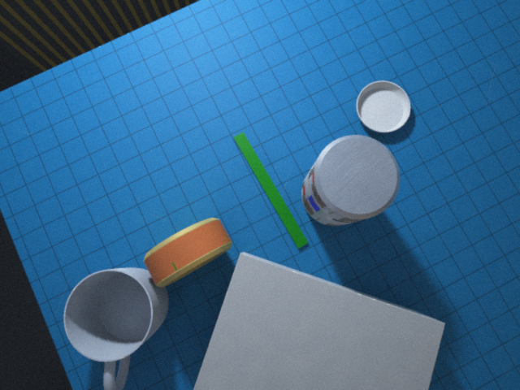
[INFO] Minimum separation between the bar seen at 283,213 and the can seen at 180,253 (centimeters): 6.6
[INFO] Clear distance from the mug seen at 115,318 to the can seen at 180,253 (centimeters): 0.5
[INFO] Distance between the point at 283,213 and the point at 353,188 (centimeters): 11.9
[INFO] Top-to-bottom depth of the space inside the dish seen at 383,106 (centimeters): 0.9
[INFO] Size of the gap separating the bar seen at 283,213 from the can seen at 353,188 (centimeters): 1.6
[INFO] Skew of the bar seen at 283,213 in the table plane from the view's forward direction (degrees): 28
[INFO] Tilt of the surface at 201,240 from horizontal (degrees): 30
